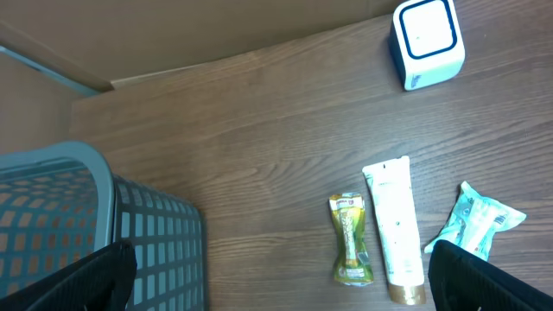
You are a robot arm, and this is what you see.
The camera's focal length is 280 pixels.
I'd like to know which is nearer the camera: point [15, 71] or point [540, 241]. point [540, 241]
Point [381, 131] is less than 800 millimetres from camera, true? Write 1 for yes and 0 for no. 1
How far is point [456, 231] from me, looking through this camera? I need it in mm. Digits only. 406
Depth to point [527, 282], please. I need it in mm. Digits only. 392
